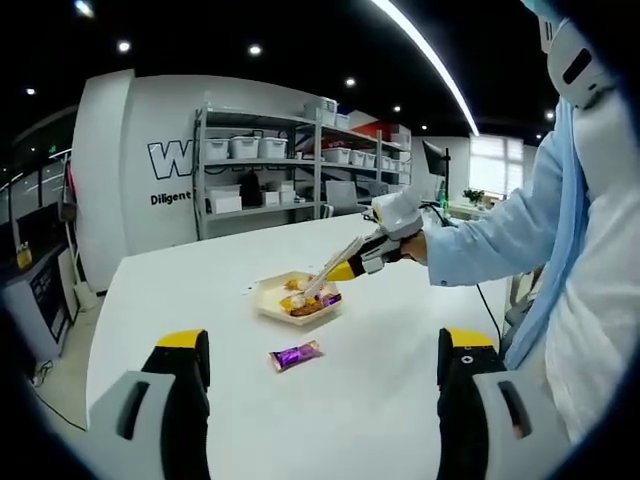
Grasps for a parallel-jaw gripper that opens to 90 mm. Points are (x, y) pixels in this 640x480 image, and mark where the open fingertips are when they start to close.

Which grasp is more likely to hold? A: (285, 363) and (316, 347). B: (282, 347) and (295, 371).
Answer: B

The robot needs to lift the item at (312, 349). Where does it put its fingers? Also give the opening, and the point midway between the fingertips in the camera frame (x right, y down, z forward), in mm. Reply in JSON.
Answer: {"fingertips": [[287, 344], [304, 371]], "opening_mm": 74, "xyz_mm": [-50, 204, 324]}

